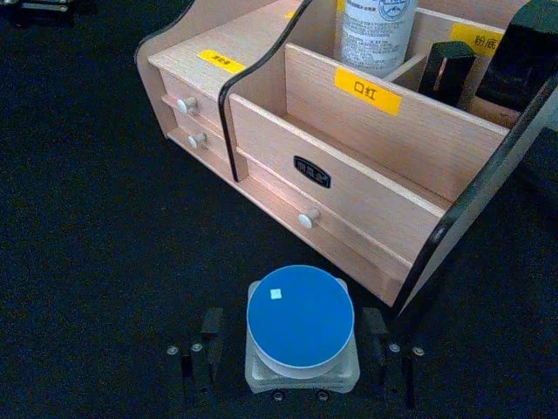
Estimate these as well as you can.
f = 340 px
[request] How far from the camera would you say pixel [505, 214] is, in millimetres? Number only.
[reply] 267
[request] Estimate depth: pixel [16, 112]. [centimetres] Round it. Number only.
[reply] 40
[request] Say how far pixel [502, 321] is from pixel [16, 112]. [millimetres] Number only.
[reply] 525
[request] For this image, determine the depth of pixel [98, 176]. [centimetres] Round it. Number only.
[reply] 33
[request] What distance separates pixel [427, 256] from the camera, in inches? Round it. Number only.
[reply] 6
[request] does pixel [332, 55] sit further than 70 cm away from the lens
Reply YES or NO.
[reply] NO.
